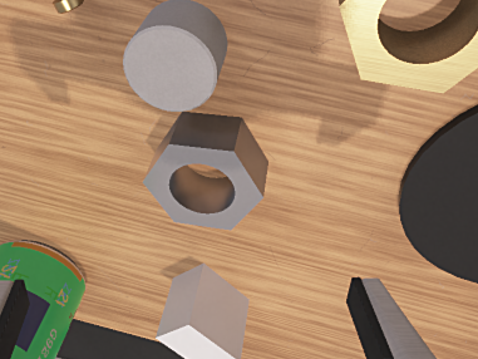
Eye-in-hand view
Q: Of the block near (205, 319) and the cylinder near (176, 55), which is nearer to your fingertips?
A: The cylinder is the nearer one.
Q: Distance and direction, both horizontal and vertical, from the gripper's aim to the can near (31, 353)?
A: 2.7 inches left and 3.3 inches down should do it.
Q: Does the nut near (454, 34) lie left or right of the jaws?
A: My answer: right.
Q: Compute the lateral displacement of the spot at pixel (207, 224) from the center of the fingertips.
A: 0.3 inches right, more or less.
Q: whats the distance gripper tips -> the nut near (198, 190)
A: Approximately 2.5 inches.
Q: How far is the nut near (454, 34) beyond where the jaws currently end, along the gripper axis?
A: 1.3 inches from the fingertips.
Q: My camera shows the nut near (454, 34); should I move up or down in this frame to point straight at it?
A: Go up.
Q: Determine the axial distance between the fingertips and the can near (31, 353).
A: Roughly 1.7 inches.
